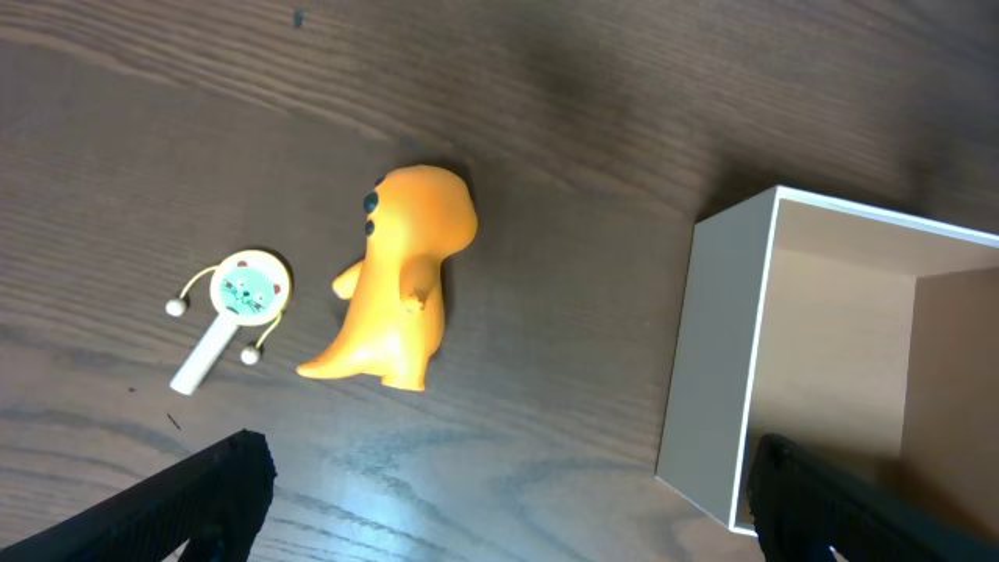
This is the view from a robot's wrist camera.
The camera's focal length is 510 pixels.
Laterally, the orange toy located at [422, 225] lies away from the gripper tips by 2in left.
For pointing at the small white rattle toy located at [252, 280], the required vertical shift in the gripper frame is down.
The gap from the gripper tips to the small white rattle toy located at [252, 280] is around 12in.
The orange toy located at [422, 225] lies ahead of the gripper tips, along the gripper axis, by 8in.
